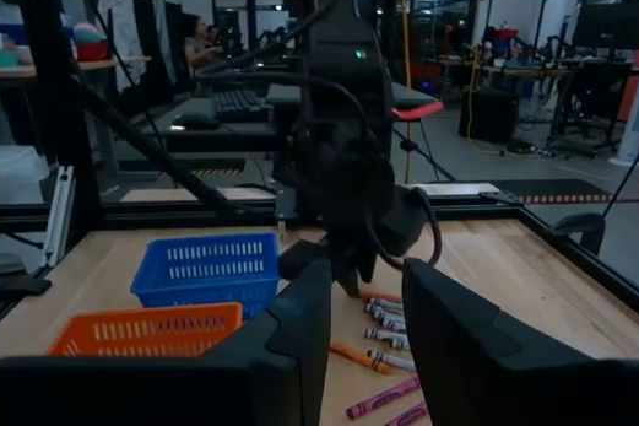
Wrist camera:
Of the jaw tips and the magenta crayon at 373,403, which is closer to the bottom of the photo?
The magenta crayon at 373,403 is nearer the bottom of the photo than the jaw tips.

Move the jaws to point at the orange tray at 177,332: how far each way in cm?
15.2 cm left and 18.6 cm down.

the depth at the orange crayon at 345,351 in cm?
The camera is 39.5 cm from the orange crayon at 345,351.

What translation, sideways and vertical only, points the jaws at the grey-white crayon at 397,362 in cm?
Jog 5.7 cm right and 21.9 cm down.

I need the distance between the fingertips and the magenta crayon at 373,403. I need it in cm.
27.6 cm in a straight line.

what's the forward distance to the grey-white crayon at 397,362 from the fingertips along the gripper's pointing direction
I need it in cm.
Close to 20.9 cm.

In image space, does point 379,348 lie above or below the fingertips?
In the photo, point 379,348 is below the fingertips.

